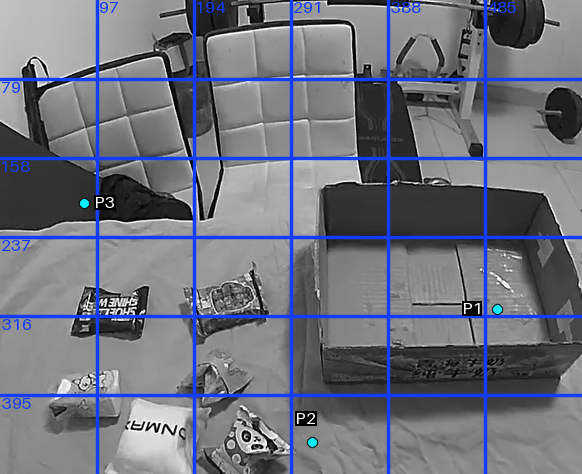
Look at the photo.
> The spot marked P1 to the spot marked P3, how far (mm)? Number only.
1036
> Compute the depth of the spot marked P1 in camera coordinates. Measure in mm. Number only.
644
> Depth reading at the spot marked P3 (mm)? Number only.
1178
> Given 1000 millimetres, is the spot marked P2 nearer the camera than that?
Yep
